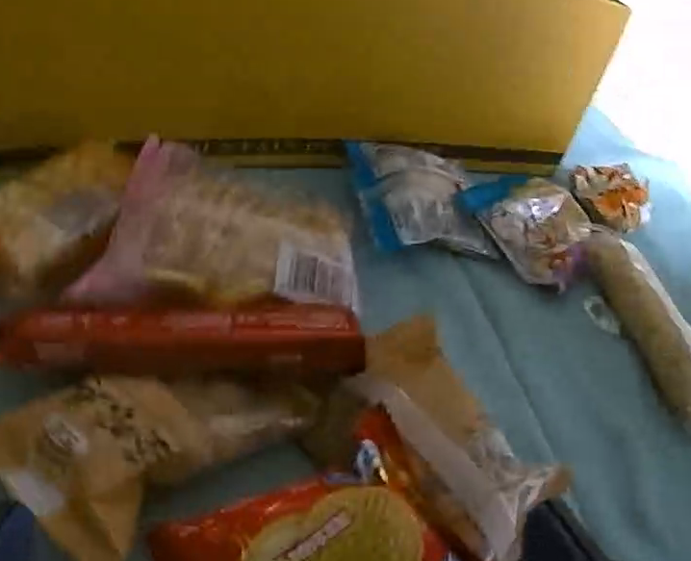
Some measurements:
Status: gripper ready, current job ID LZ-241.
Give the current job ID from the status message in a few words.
Job ID LZ-241
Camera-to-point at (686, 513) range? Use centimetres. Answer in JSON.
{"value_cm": 19.7}
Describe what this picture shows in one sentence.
Various packaged snacks in plastic and brown paper wrappers lie on a blue-green cloth surface in front of a large yellow box.
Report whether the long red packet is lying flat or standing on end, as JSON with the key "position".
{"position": "lying flat"}
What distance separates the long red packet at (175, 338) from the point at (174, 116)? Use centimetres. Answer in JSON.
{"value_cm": 12.6}
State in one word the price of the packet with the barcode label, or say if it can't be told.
Unknown
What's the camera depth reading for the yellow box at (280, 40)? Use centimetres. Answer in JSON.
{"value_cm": 23.7}
